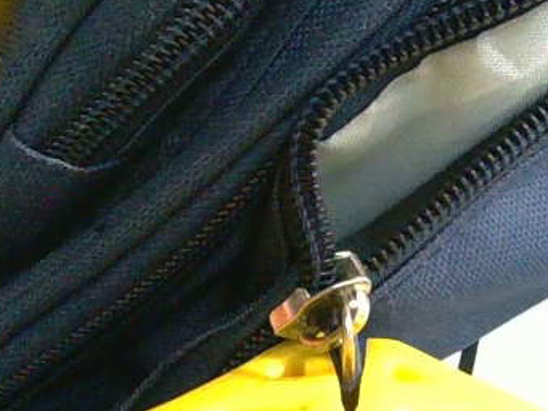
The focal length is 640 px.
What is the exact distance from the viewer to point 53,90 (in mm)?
82

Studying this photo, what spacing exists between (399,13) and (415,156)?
0.78 inches

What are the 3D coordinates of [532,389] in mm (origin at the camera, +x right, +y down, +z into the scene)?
(65, 46, 159)

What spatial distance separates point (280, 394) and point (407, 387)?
0.01m

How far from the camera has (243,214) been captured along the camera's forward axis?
3.55 inches

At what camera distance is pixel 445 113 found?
87 mm

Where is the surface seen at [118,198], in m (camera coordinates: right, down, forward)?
(-0.022, -0.001, 0.092)

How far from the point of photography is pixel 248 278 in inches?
3.76

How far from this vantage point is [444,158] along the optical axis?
87mm

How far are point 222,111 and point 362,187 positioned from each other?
22 millimetres

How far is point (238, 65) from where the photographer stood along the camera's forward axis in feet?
0.28

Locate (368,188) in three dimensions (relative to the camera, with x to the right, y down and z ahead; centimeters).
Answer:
(1.3, -0.2, 8.8)

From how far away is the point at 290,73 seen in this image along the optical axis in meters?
0.08

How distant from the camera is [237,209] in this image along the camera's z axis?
89 millimetres

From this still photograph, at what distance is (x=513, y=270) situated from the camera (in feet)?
0.31

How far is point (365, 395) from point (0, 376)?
0.06 meters

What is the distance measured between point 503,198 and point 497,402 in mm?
29
